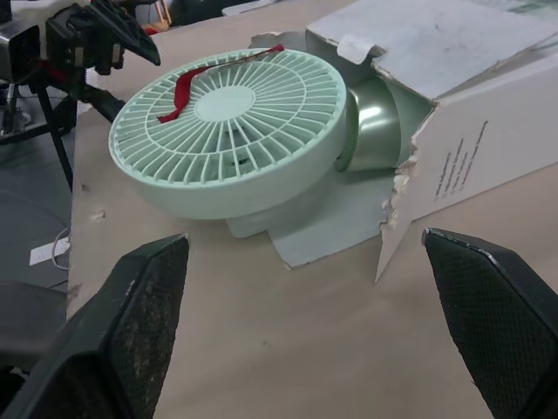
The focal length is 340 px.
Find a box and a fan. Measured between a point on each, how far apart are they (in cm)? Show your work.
Box: pixel (477, 60), depth: about 18.2 cm
Fan: pixel (258, 133), depth: about 18.2 cm
Gap across the image: about 12.3 cm
Depth gap = 18.2 - 18.2 = 0.0 cm
Distance = sqrt(gap across the image^2 + depth gap^2) = sqrt(12.3^2 + 0.0^2) = 12.3 cm
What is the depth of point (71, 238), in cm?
26.4
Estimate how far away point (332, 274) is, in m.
0.207
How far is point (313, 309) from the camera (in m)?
0.192
